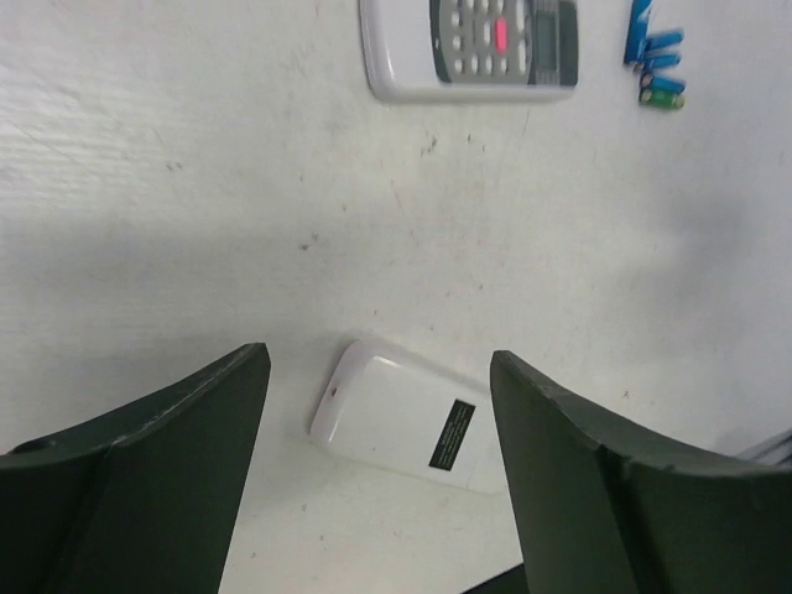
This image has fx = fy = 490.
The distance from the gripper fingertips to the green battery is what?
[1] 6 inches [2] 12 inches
[2] 12 inches
